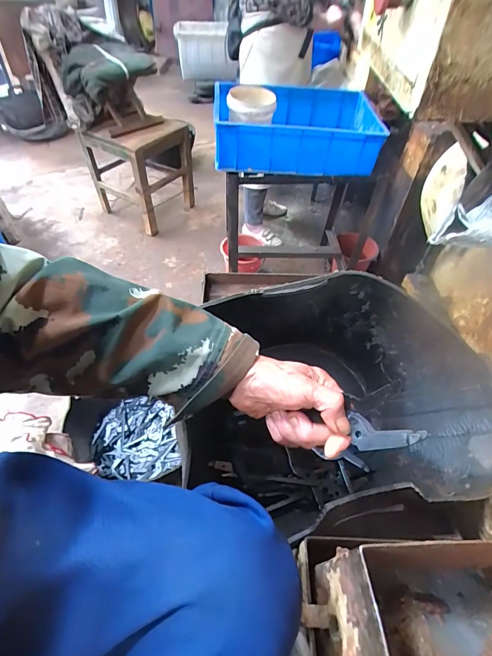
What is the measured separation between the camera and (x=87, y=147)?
2001 mm

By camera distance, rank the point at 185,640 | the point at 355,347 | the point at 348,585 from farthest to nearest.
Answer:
the point at 355,347, the point at 348,585, the point at 185,640

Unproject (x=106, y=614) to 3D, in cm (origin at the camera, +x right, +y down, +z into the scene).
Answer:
(-7.9, 16.3, 20.3)

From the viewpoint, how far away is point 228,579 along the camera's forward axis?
8.02 inches

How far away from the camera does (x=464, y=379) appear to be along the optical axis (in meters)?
0.504

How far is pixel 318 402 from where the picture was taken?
312 mm

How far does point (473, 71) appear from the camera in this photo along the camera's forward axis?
309mm

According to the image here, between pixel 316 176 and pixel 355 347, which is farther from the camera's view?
pixel 316 176

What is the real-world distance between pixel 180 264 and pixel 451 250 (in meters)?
1.425

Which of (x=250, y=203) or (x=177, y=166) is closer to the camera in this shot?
(x=250, y=203)

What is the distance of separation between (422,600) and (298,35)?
1597mm

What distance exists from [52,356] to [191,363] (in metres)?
0.124

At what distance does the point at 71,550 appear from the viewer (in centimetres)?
22.2

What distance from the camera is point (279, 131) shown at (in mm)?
1017

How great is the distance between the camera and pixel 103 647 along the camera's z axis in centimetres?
19.6

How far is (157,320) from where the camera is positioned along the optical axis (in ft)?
1.107

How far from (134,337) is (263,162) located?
94.3cm

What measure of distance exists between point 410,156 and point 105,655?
5.268 feet

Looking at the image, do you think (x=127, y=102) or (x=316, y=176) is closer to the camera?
(x=316, y=176)

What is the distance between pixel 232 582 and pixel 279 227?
2.032 m

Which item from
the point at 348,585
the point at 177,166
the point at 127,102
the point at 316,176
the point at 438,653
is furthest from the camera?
the point at 177,166

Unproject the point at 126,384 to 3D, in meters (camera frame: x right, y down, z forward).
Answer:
(-0.117, 0.055, 0.348)

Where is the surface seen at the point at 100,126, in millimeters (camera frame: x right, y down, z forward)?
(-729, -1009, 1787)
